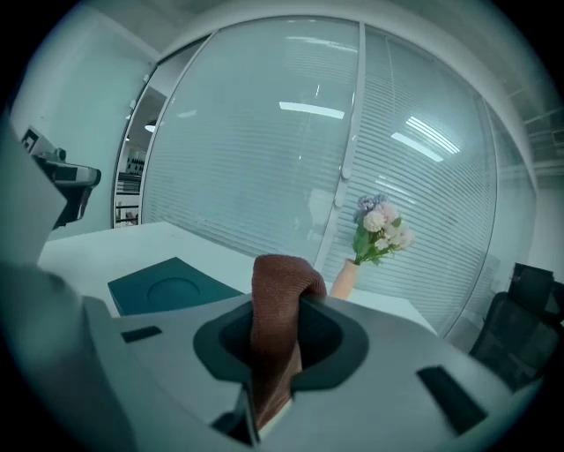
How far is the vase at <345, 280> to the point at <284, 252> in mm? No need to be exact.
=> 242 millimetres
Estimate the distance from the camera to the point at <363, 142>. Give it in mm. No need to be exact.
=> 399 millimetres
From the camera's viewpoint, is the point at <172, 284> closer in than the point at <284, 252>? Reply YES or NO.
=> YES
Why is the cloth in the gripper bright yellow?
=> It's brown, not yellow.
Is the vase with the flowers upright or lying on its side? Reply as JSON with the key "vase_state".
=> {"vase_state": "upright"}
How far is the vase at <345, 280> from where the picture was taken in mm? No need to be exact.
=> 330 millimetres
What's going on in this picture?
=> A gripper holds a piece of fabric over a white table in an office-like room with glass walls, with a vase of flowers and a dark teal flat square object nearby.
